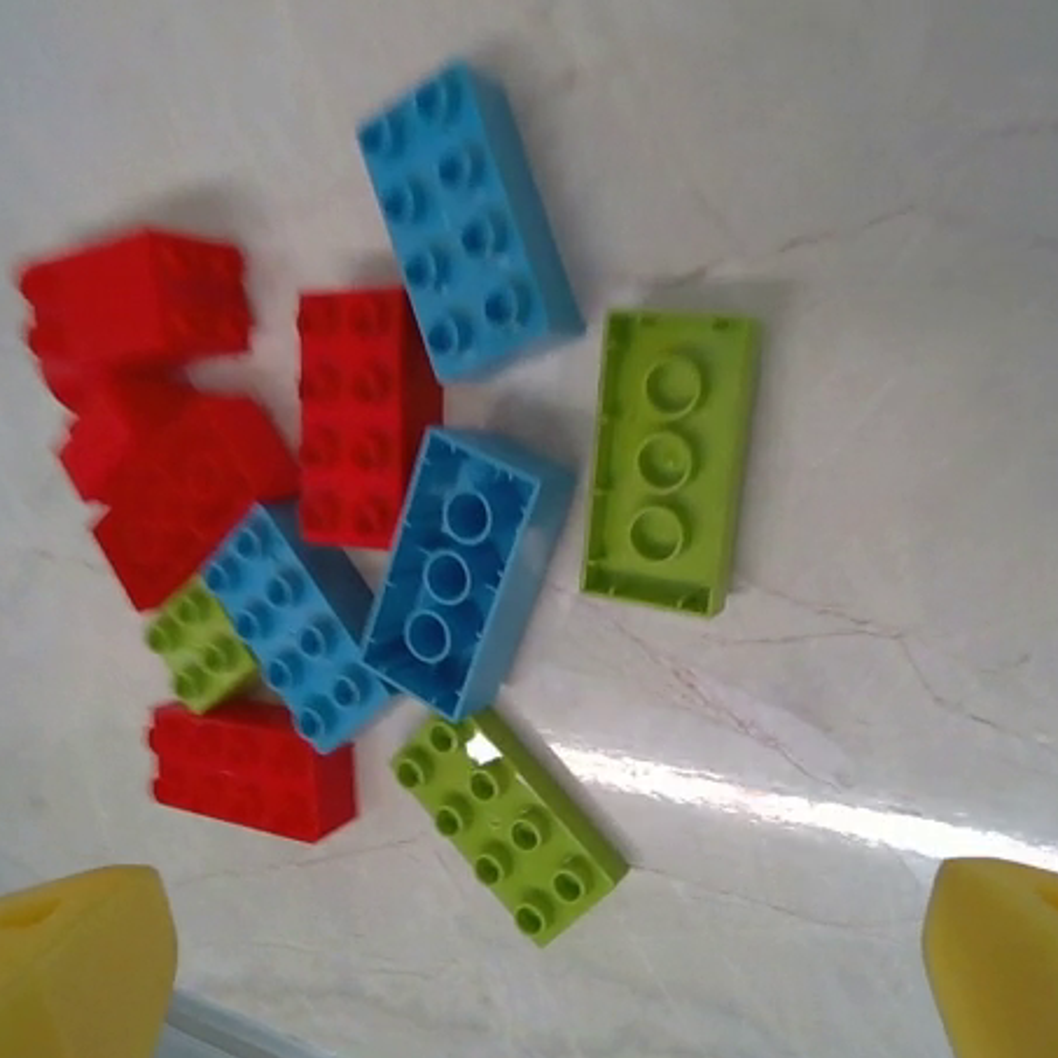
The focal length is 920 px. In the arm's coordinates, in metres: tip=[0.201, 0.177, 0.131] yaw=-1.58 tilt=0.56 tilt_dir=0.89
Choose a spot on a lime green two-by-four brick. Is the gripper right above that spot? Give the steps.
Lime green two-by-four brick: at (678, 372)
Where the gripper would land: (792, 655)
Offset right in the image ≈ -0.023 m
Offset up in the image ≈ 0.062 m
Image right, in the arm's axes = (cos(yaw), sin(yaw)) = (cos(-1.58), sin(-1.58)) = (-0.009, -1.000)
Image up, in the arm's axes = (-sin(yaw), cos(yaw)) = (1.000, -0.009)
Move = offset right × image right + offset up × image up = -0.023 × (-0.009, -1.000) + 0.062 × (1.000, -0.009) = (0.062, 0.022) m
Target = tip + move = (0.201, 0.177) + (0.062, 0.022) = (0.263, 0.199) m
Distance to move = √(0.062² + 0.022²) = 0.066 m
Lined up (within 0.02 m)? 0.066 ≥ 0.02, so no
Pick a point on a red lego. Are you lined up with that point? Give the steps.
Red lego: at (367, 386)
Where the gripper would land: (792, 655)
Offset right in the image ≈ -0.098 m
Offset up in the image ≈ 0.062 m
Image right, in the arm's axes = (cos(yaw), sin(yaw)) = (cos(-1.58), sin(-1.58)) = (-0.009, -1.000)
Image up, in the arm's axes = (-sin(yaw), cos(yaw)) = (1.000, -0.009)
Move = offset right × image right + offset up × image up = -0.098 × (-0.009, -1.000) + 0.062 × (1.000, -0.009) = (0.063, 0.097) m
Target = tip + move = (0.201, 0.177) + (0.063, 0.097) = (0.264, 0.274) m
Distance to move = √(0.063² + 0.097²) = 0.116 m
Lined up (within 0.02 m)? 0.116 ≥ 0.02, so no
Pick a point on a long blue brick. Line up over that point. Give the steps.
Long blue brick: at (444, 157)
Where the gripper would land: (792, 655)
Offset right in the image ≈ -0.072 m
Offset up in the image ≈ 0.110 m
Image right, in the arm's axes = (cos(yaw), sin(yaw)) = (cos(-1.58), sin(-1.58)) = (-0.009, -1.000)
Image up, in the arm's axes = (-sin(yaw), cos(yaw)) = (1.000, -0.009)
Move = offset right × image right + offset up × image up = -0.072 × (-0.009, -1.000) + 0.110 × (1.000, -0.009) = (0.111, 0.071) m
Target = tip + move = (0.201, 0.177) + (0.111, 0.071) = (0.312, 0.248) m
Distance to move = √(0.111² + 0.071²) = 0.132 m
Lined up before the move (within 0.02 m)? 0.132 ≥ 0.02, so no
